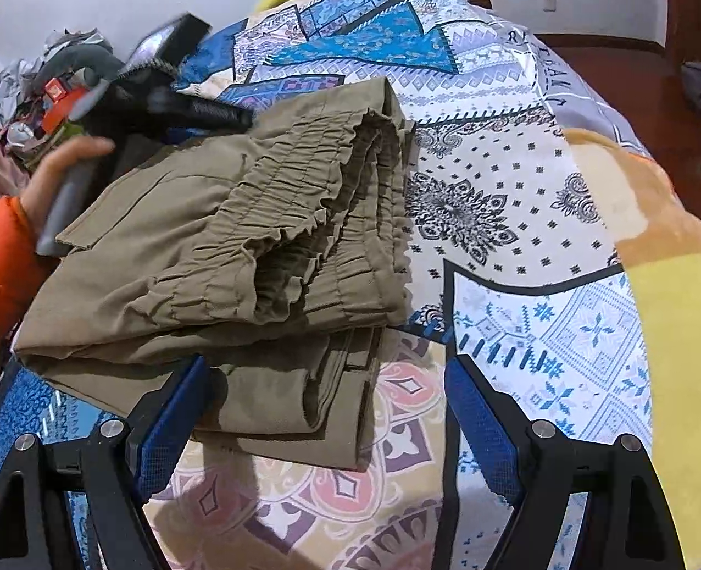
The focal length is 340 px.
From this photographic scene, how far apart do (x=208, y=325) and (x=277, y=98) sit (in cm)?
31.5

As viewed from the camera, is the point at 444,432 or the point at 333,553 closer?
the point at 333,553

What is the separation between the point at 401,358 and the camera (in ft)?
0.447

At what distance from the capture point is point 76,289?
0.121 meters

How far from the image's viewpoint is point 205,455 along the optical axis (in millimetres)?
107

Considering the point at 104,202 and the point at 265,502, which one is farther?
the point at 104,202

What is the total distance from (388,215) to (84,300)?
0.485ft

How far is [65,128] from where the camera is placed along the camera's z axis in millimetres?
1035

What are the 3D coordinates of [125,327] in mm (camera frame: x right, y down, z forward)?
(-86, 18, 110)

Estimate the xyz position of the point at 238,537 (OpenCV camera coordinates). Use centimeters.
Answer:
(-3.6, 8.7, 8.8)

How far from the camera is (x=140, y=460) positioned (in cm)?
6.0

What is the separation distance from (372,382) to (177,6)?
5.858 ft

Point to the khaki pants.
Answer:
(237, 260)

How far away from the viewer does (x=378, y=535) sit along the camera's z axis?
91 millimetres

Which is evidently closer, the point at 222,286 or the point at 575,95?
the point at 222,286

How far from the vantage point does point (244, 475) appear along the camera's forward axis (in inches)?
4.04

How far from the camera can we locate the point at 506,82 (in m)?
0.316

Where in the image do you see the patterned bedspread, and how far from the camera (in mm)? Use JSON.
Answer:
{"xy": [501, 216], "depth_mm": 238}

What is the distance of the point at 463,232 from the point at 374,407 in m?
0.147
